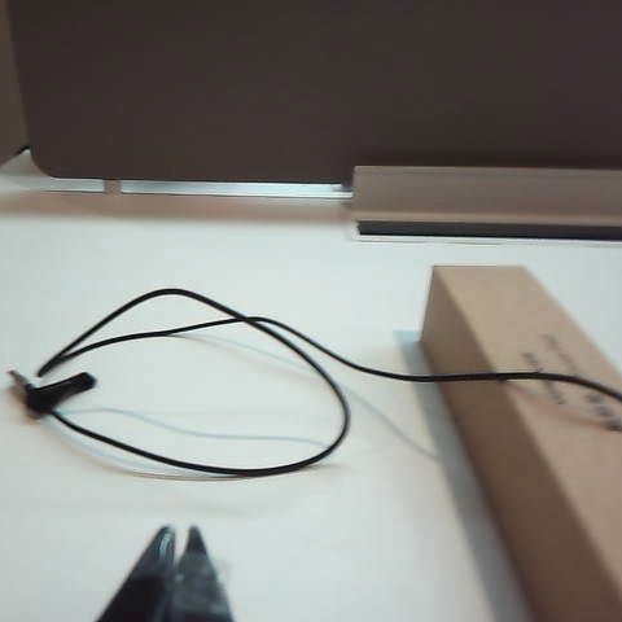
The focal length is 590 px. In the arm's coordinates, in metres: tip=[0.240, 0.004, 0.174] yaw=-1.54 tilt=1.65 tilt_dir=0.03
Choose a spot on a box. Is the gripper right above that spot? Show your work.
Box: pixel (551, 415)
Where the gripper would land: below the picture
Error right in the picture: about 0.155 m
Error up in the picture: about 0.164 m
Picture right, in the arm's axes = (cos(yaw), sin(yaw)) = (cos(-1.54), sin(-1.54)) = (0.031, -1.000)
Picture up, in the arm's axes = (-sin(yaw), cos(yaw)) = (1.000, 0.031)
Move = error right * picture right + error up * picture up = 0.155 * (0.031, -1.000) + 0.164 * (1.000, 0.031) = (0.169, -0.150) m
Target = tip + move = (0.240, 0.004) + (0.169, -0.150) = (0.409, -0.146) m
Length of the move = sqrt(0.169^2 + (-0.150)^2) = 0.226 m
Lined up (within 0.02 m)? 0.226 >= 0.02, so no
